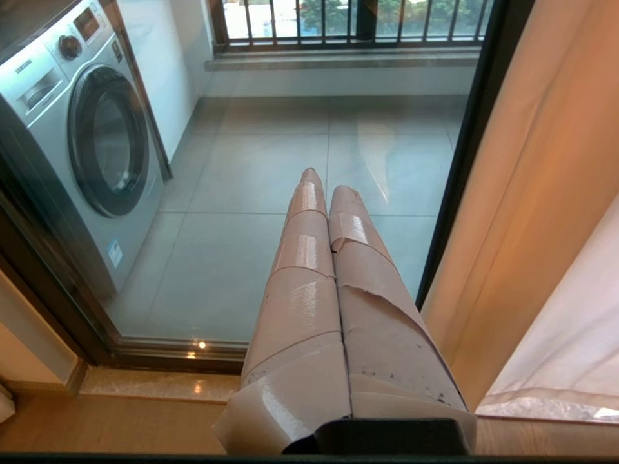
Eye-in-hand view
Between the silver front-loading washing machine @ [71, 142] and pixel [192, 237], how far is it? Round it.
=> 29 centimeters
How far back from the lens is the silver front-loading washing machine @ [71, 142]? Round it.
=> Close to 73 centimeters.
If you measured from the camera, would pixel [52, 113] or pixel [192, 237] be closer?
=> Pixel [52, 113] is the nearer one.
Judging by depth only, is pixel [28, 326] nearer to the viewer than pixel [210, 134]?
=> No
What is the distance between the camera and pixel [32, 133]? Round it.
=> The camera is 71 centimeters from pixel [32, 133].
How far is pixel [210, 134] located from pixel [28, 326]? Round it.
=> It comes to 72 centimeters.
